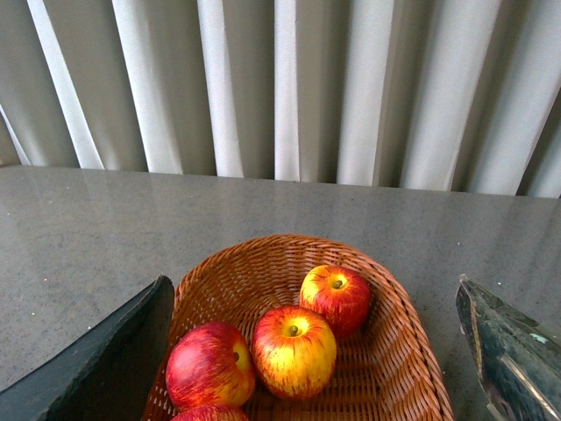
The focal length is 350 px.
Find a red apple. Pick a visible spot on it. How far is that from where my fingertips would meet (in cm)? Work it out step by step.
Where the fingertips would meet: pixel (310, 289), depth ≈ 10.2 cm
Red apple: pixel (209, 370), depth ≈ 25.1 cm
Ahead = object depth - fingertip depth = 25.1 - 10.2 = 14.9 cm
Right of the fingertips ≈ -6.0 cm
Down from the fingertips ≈ 9.0 cm
Straight-line distance = √(ahead² + right² + down²) = √(14.9² + (-6.0)² + 9.0²) = 18.4 cm
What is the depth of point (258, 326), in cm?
30.8
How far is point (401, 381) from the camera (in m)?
0.291
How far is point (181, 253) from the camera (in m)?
0.516
